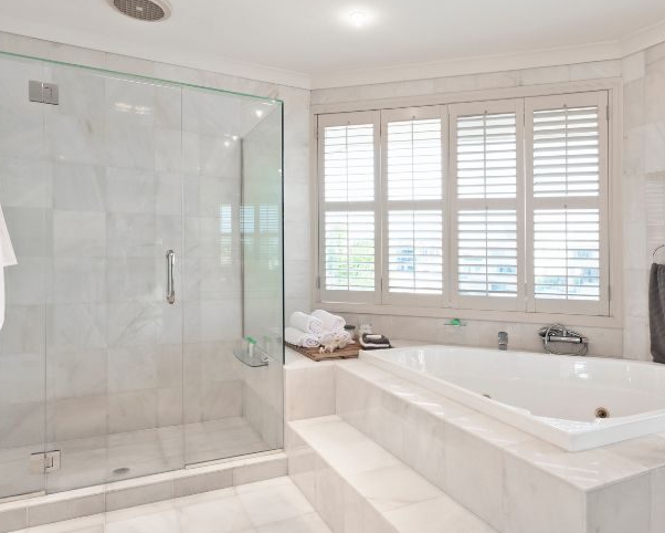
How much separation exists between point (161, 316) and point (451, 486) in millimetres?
1560

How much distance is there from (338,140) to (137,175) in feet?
4.99

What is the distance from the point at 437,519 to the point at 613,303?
1909 mm

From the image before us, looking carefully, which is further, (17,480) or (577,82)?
(577,82)

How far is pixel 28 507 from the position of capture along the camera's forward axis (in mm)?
2190

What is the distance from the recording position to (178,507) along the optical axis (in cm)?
235

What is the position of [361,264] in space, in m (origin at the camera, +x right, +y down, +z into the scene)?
(0.21, -0.01, 3.46)

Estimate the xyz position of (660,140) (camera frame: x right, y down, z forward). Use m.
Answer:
(1.81, -0.69, 2.65)

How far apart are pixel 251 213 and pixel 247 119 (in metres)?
0.51

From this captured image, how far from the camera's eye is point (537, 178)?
303 cm

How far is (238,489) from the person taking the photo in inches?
99.3

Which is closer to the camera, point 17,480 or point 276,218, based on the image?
point 17,480

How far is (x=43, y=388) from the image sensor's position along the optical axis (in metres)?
2.31

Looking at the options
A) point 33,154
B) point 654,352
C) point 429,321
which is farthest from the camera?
point 429,321

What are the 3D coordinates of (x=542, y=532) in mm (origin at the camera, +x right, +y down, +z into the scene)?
(598, 754, 1401)

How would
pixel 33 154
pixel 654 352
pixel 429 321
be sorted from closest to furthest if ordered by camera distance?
pixel 33 154, pixel 654 352, pixel 429 321

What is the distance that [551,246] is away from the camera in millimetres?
3007

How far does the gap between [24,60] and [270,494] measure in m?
2.28

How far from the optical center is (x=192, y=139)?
254cm

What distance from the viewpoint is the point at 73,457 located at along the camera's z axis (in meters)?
2.35

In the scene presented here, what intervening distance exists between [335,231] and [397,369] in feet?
4.34

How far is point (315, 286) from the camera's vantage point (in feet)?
11.7

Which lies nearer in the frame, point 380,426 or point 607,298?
point 380,426
